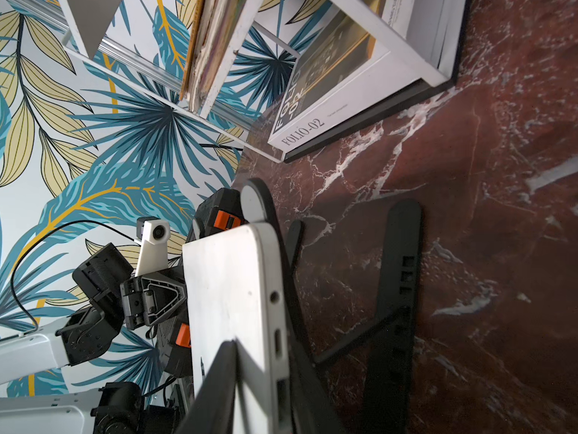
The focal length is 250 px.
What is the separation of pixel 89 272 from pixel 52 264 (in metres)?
0.41

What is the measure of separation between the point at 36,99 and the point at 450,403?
1001mm

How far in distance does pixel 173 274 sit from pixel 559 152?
40.6 cm

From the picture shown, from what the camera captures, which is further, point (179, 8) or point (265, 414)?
point (179, 8)

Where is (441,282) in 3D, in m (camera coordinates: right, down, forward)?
(0.100, 0.040, 0.183)

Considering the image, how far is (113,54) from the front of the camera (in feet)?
2.33

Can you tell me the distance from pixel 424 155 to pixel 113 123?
0.84 meters

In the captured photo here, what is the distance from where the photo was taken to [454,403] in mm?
156

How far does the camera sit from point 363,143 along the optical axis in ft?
0.99

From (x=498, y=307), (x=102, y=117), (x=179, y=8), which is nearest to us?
(x=498, y=307)

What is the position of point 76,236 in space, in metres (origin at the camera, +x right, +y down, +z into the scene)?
(-0.602, 0.052, 0.649)

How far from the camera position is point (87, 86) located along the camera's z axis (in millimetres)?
680

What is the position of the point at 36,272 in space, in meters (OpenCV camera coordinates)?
(-0.675, 0.137, 0.600)

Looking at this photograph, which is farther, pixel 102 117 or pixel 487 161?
pixel 102 117

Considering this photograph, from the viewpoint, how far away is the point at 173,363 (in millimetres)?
464

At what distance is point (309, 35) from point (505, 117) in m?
0.48

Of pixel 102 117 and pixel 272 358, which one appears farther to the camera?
pixel 102 117

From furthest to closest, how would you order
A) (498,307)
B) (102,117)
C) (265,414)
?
1. (102,117)
2. (498,307)
3. (265,414)

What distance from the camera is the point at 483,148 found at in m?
0.19

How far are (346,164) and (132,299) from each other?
0.34 metres

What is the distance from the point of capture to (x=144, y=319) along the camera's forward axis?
1.135 ft

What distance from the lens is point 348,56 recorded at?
0.954ft

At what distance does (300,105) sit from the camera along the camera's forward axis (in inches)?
14.59
